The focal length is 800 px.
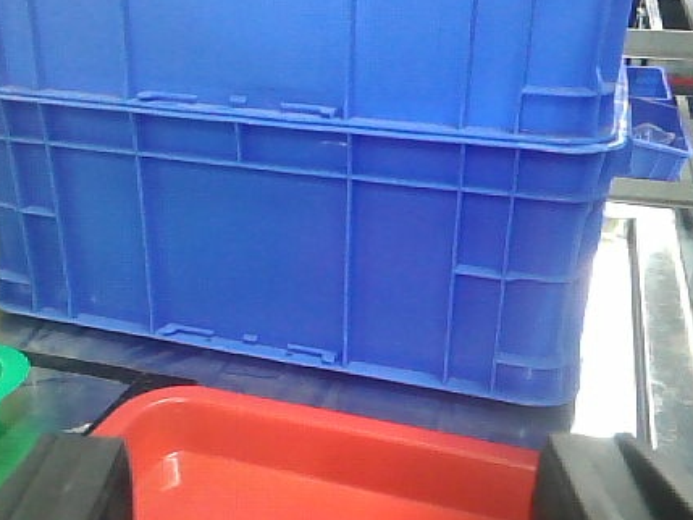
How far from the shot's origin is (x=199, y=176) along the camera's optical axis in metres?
0.489

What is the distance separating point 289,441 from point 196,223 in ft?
0.532

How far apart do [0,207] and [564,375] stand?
0.383 metres

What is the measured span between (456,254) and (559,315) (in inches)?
2.67

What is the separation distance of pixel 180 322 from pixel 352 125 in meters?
0.190

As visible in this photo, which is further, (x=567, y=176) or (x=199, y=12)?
(x=199, y=12)

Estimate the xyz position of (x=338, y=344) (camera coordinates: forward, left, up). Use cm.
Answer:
(50.5, 0.5, -5.4)

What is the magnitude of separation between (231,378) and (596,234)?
238 mm

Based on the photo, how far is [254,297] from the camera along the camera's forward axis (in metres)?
0.512

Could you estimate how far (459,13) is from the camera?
411 mm

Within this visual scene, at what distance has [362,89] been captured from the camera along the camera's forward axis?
441 mm

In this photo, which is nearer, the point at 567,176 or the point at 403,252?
the point at 567,176

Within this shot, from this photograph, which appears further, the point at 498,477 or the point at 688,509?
the point at 498,477

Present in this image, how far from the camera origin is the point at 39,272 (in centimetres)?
55.4

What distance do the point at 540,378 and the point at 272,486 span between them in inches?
6.70

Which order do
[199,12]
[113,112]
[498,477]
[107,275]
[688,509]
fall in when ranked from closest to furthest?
[688,509]
[498,477]
[199,12]
[113,112]
[107,275]

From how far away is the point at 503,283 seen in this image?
45.2 centimetres

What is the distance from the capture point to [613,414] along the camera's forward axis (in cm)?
47.2

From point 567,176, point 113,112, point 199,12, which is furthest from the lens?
point 113,112

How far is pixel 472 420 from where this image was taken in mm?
466

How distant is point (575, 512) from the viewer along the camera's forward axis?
3.74 inches

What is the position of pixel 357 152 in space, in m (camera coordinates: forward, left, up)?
(0.450, -0.006, 0.060)

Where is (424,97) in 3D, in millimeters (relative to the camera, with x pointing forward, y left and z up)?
(432, -42, 87)
